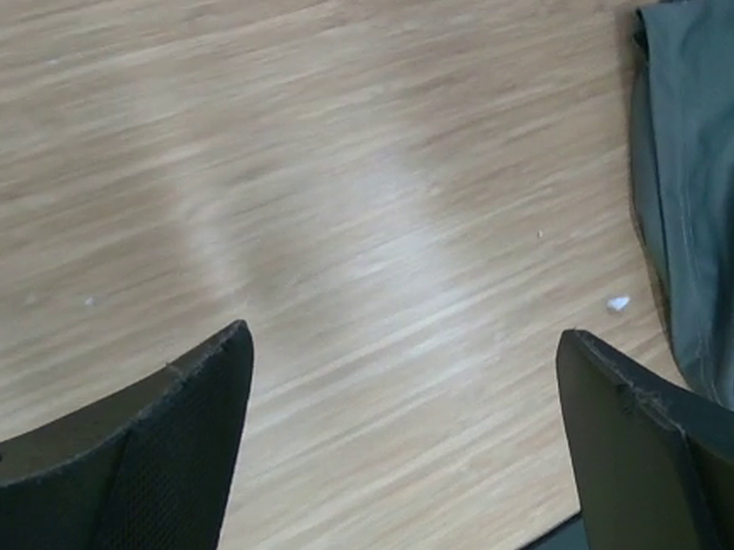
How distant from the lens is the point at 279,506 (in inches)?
11.67

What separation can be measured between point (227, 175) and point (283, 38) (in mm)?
64

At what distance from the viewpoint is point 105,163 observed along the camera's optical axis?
26.7 centimetres

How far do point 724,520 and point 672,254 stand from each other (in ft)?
0.978

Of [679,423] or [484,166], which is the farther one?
[484,166]

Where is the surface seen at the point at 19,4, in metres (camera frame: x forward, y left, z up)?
(0.255, 0.129, 0.101)

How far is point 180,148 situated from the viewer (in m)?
0.275

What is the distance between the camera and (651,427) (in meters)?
0.092

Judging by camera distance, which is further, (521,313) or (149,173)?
(521,313)

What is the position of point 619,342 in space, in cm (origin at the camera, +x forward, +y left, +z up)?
(34.8, -13.6, -3.6)

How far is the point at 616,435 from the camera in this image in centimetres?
10.8

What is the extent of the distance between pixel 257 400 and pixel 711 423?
0.741 feet

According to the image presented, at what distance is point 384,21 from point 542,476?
0.237 m

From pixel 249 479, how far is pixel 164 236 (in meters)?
0.109

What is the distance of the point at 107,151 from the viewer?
267 mm

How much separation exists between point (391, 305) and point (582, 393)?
18.1 cm

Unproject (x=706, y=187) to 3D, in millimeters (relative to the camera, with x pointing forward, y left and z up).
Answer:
(347, -186, 48)

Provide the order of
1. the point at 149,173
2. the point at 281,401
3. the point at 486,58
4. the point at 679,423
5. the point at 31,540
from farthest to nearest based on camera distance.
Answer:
the point at 486,58, the point at 281,401, the point at 149,173, the point at 679,423, the point at 31,540

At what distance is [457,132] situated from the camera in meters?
0.312

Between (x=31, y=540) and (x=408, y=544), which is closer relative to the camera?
(x=31, y=540)

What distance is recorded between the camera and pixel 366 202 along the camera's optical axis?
0.986 feet

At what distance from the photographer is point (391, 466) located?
312 millimetres

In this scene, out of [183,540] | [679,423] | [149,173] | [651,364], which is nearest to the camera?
[679,423]
